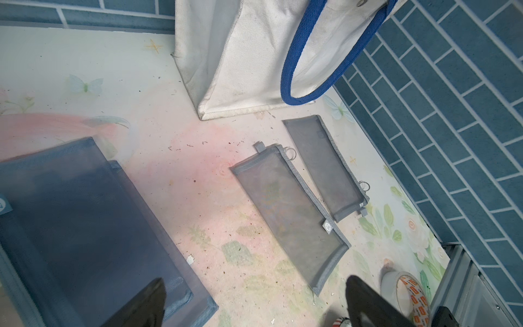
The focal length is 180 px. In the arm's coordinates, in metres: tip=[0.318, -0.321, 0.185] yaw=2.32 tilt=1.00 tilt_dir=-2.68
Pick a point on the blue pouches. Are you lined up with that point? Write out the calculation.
Blue pouches: pixel (84, 211)
Where the gripper would land if it went straight down: (201, 277)
Offset right in the picture ≈ -0.145 m
Offset up in the picture ≈ 0.065 m
Picture right, in the arm's axes = (cos(yaw), sin(yaw)) = (cos(2.32), sin(2.32)) = (-0.681, 0.732)
Picture up, in the arm's axes = (-sin(yaw), cos(yaw)) = (-0.732, -0.681)
Move = offset right × picture right + offset up × picture up = -0.145 × (-0.681, 0.732) + 0.065 × (-0.732, -0.681) = (0.051, -0.150) m
New position = tip + move = (0.318, -0.321) + (0.051, -0.150) = (0.369, -0.471) m
Length of the move = √(0.051² + (-0.150)²) = 0.158 m
Lined up (within 0.02 m)? 0.158 ≥ 0.02, so no
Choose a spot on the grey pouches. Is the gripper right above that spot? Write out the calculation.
Grey pouches: pixel (288, 209)
Where the gripper would land if it went straight down: (201, 277)
Offset right in the picture ≈ 0.139 m
Offset up in the picture ≈ 0.100 m
Picture right, in the arm's axes = (cos(yaw), sin(yaw)) = (cos(2.32), sin(2.32)) = (-0.681, 0.732)
Picture up, in the arm's axes = (-sin(yaw), cos(yaw)) = (-0.732, -0.681)
Move = offset right × picture right + offset up × picture up = 0.139 × (-0.681, 0.732) + 0.100 × (-0.732, -0.681) = (-0.168, 0.034) m
New position = tip + move = (0.318, -0.321) + (-0.168, 0.034) = (0.150, -0.287) m
Length of the move = √((-0.168)² + 0.034²) = 0.171 m
Lined up (within 0.02 m)? 0.171 ≥ 0.02, so no
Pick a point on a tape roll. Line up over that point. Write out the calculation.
Tape roll: pixel (410, 297)
Where the gripper would land if it went straight down: (201, 277)
Offset right in the picture ≈ 0.405 m
Offset up in the picture ≈ -0.036 m
Picture right, in the arm's axes = (cos(yaw), sin(yaw)) = (cos(2.32), sin(2.32)) = (-0.681, 0.732)
Picture up, in the arm's axes = (-sin(yaw), cos(yaw)) = (-0.732, -0.681)
Move = offset right × picture right + offset up × picture up = 0.405 × (-0.681, 0.732) + (-0.036) × (-0.732, -0.681) = (-0.249, 0.321) m
New position = tip + move = (0.318, -0.321) + (-0.249, 0.321) = (0.069, 0.000) m
Length of the move = √((-0.249)² + 0.321²) = 0.406 m
Already lined up (within 0.02 m)? 0.406 ≥ 0.02, so no
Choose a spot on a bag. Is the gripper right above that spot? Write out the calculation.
Bag: pixel (255, 57)
Where the gripper would land if it went straight down: (201, 277)
Offset right in the picture ≈ 0.020 m
Offset up in the picture ≈ 0.258 m
Picture right, in the arm's axes = (cos(yaw), sin(yaw)) = (cos(2.32), sin(2.32)) = (-0.681, 0.732)
Picture up, in the arm's axes = (-sin(yaw), cos(yaw)) = (-0.732, -0.681)
Move = offset right × picture right + offset up × picture up = 0.020 × (-0.681, 0.732) + 0.258 × (-0.732, -0.681) = (-0.202, -0.161) m
New position = tip + move = (0.318, -0.321) + (-0.202, -0.161) = (0.116, -0.482) m
Length of the move = √((-0.202)² + (-0.161)²) = 0.258 m
Lined up (within 0.02 m)? 0.258 ≥ 0.02, so no
